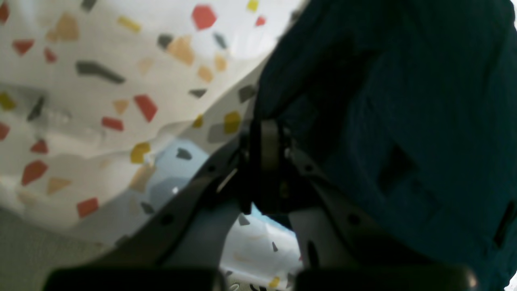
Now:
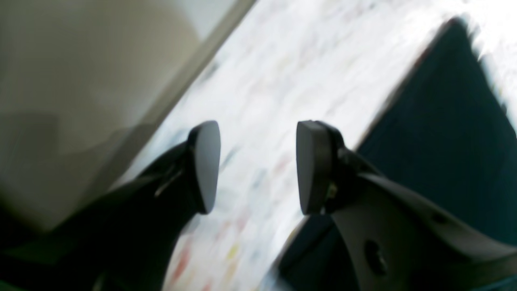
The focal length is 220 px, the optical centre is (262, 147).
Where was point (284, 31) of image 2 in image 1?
out of view
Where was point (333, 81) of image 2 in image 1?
out of view
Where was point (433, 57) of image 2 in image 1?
out of view
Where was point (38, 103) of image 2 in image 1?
out of view
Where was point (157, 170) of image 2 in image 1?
on the gripper
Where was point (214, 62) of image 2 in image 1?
out of view
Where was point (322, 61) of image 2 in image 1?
out of view
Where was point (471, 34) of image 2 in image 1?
out of view
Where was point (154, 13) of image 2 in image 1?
out of view
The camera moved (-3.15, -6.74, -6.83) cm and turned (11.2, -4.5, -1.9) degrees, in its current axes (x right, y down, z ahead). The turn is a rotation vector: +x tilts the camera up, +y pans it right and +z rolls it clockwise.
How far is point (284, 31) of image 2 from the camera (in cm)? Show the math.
Same point in image 1: out of view, so can't triangulate
Estimated depth ≈ 19.6 cm
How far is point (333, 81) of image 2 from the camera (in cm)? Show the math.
Same point in image 1: out of view, so can't triangulate
Estimated depth ≈ 21.3 cm
